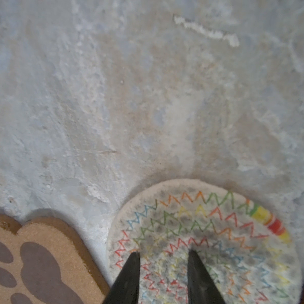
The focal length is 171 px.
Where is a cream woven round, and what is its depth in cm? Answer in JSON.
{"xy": [205, 237], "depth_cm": 9.0}
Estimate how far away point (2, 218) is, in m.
0.123
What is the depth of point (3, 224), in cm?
12.2
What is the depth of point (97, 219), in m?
0.108
